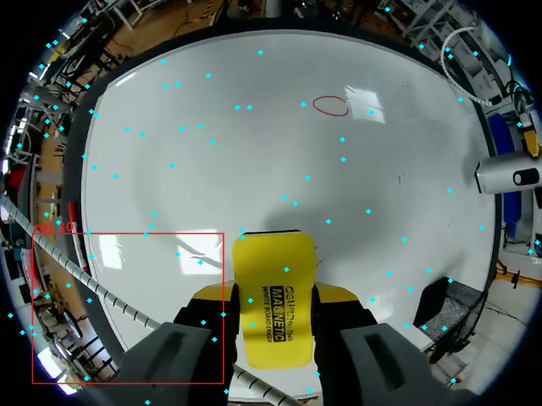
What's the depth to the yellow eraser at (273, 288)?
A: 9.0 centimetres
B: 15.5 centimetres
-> A
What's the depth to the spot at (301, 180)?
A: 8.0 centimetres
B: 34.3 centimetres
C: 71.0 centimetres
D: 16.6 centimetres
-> D
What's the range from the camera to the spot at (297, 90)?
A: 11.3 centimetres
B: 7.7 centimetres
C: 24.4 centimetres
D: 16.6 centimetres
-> D
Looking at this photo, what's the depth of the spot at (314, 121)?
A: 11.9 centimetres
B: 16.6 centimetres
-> B
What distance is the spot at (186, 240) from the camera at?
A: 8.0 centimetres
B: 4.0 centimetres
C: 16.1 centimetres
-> C
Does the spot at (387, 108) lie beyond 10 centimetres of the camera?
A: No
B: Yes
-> B
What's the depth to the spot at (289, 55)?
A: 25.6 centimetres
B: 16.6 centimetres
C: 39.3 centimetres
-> B
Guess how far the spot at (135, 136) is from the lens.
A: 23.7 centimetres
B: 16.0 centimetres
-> B
